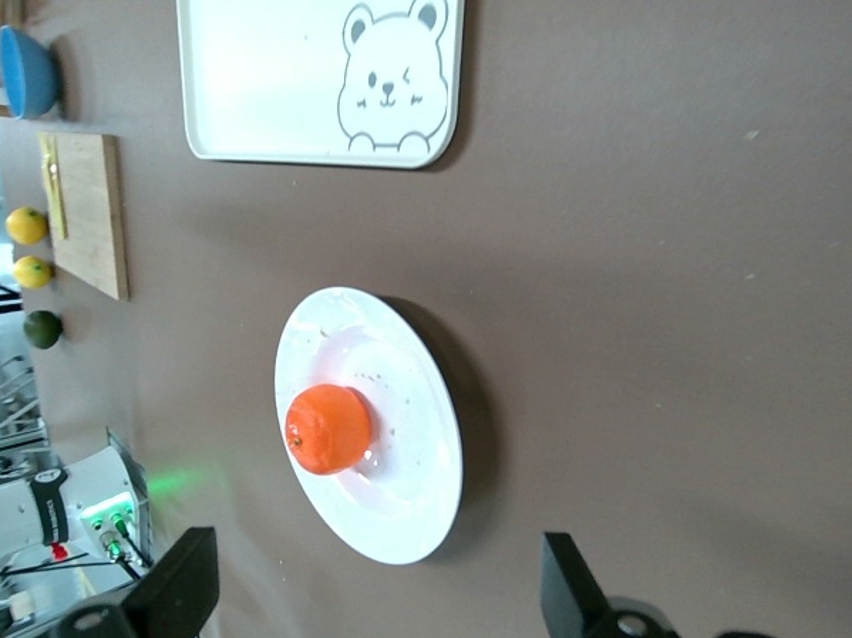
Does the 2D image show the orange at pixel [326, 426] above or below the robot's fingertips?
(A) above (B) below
(A)
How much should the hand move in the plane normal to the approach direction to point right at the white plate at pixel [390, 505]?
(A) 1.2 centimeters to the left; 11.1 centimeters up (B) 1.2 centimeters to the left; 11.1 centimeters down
(B)
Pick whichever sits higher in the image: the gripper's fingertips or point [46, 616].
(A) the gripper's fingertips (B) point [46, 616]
(A)
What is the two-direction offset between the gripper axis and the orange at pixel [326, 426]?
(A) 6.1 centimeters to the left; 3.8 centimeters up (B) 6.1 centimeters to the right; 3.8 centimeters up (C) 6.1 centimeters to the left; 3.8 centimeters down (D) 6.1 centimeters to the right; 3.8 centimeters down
(C)
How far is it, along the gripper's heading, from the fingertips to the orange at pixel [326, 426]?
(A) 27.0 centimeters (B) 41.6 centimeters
(A)
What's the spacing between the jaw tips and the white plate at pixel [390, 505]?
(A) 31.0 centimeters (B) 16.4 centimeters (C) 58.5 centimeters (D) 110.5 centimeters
(A)
